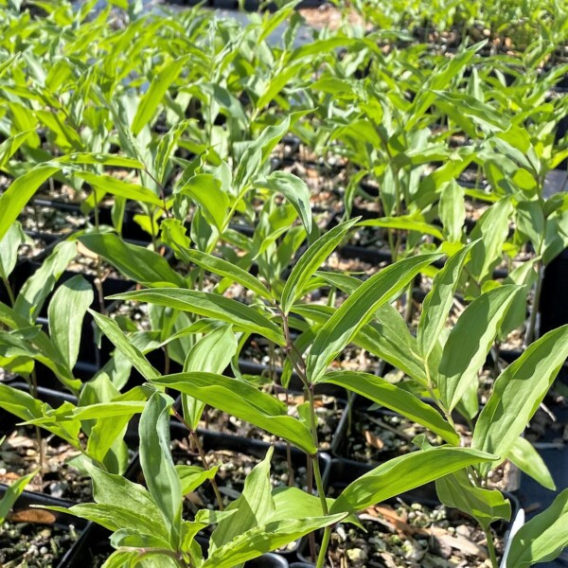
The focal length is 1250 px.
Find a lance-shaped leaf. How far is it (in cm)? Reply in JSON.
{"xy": [209, 309], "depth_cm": 53.4}
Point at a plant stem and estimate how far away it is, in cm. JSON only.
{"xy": [38, 428], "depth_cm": 70.9}
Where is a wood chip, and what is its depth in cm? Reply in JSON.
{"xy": [32, 517], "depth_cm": 68.4}
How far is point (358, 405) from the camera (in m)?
0.773
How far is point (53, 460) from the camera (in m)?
0.741
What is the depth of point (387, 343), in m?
0.561
